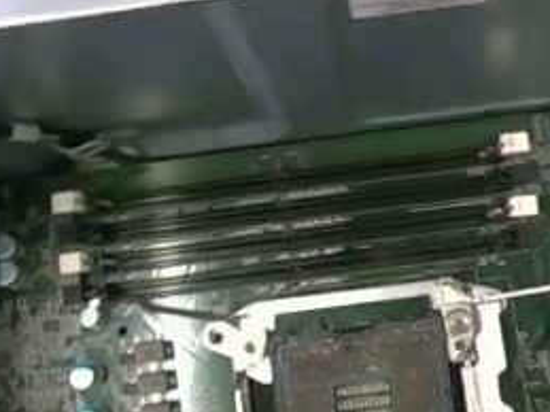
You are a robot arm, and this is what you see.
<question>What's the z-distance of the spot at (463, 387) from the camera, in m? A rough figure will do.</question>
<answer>0.27 m</answer>
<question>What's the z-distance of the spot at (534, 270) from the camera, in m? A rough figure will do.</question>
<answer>0.28 m</answer>
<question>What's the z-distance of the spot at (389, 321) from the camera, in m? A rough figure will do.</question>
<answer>0.28 m</answer>
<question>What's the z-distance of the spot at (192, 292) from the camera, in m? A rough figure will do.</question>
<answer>0.29 m</answer>
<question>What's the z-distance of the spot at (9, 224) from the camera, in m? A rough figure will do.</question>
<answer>0.30 m</answer>
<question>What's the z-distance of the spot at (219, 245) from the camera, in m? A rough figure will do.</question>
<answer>0.29 m</answer>
